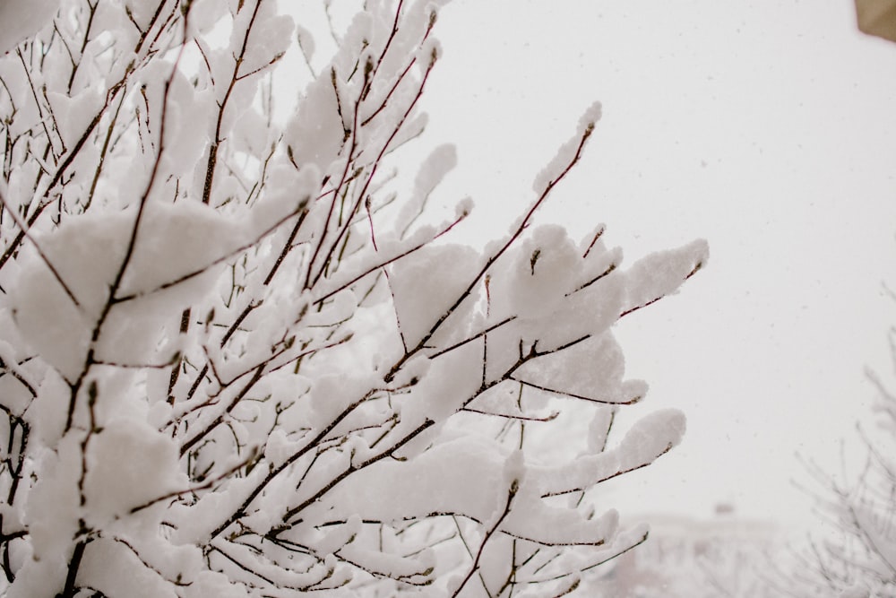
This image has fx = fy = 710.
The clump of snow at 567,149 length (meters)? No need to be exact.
0.11
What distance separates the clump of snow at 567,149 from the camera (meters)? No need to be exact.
0.71
